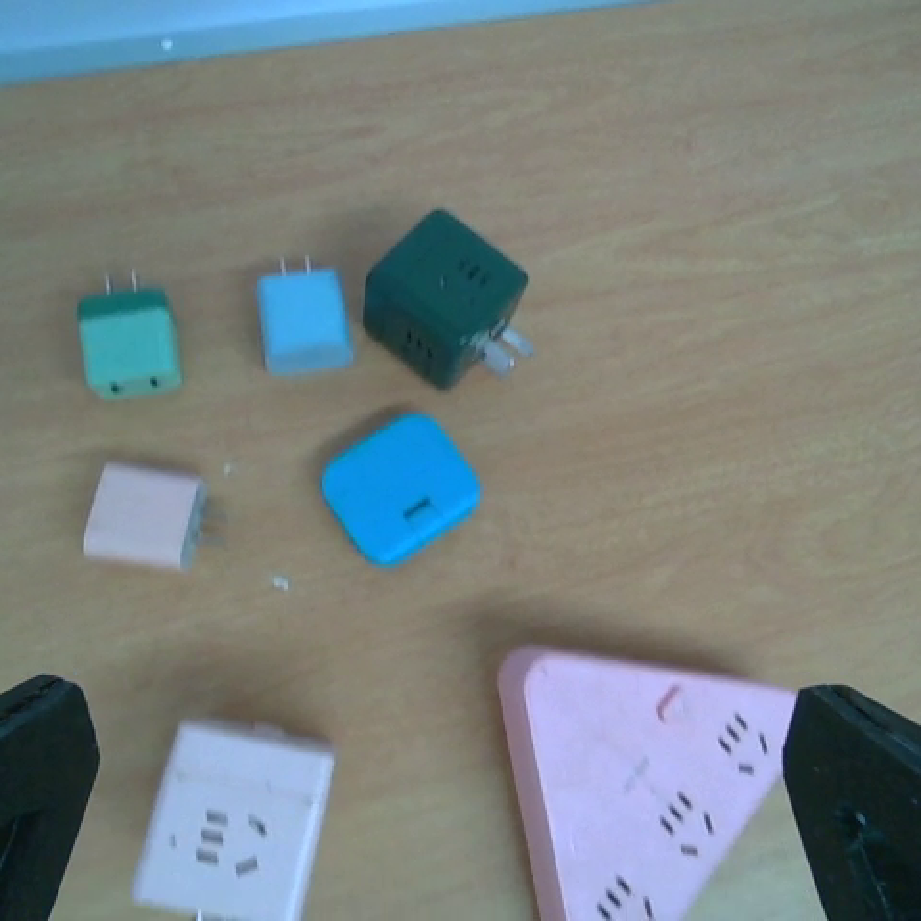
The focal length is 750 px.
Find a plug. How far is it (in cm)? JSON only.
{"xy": [238, 814], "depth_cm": 26.5}
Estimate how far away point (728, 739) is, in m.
0.318
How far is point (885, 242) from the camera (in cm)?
44.8
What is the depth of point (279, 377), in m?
0.379
